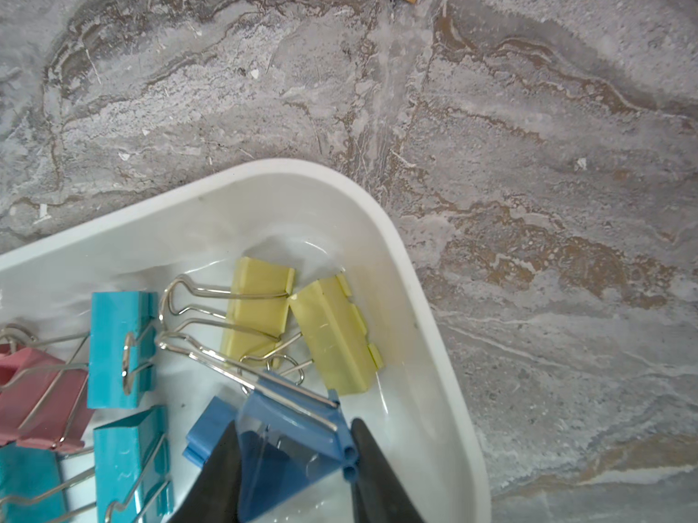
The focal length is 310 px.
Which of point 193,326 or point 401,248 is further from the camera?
point 193,326

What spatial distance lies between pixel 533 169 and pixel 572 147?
2.6 centimetres

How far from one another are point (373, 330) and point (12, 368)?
17.0 centimetres

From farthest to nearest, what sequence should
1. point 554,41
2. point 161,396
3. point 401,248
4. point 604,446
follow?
point 554,41, point 604,446, point 161,396, point 401,248

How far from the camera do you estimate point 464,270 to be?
0.190m

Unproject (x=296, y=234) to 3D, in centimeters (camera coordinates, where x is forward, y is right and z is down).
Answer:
(17.3, -3.1, -1.4)

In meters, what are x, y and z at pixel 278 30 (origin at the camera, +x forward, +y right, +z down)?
(0.195, -0.047, -0.140)

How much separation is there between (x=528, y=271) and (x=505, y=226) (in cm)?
2.7

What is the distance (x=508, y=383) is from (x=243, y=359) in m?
0.144

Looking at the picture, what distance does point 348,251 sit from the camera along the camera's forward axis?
0.537 ft

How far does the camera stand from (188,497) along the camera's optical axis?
0.060 metres

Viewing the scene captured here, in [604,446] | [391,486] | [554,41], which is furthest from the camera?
[554,41]

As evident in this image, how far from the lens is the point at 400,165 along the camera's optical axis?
0.635ft

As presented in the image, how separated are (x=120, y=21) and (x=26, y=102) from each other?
0.266ft

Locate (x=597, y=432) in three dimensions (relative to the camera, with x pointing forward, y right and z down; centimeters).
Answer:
(18.8, 12.8, 8.4)

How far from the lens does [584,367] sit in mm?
191

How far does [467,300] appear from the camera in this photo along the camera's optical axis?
188 millimetres

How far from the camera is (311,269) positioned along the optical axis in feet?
0.581

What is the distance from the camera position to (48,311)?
14.7 cm

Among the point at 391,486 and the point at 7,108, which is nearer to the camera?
the point at 391,486

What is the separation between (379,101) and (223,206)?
0.402 ft

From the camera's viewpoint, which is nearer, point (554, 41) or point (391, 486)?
point (391, 486)

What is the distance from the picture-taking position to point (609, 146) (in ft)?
0.684
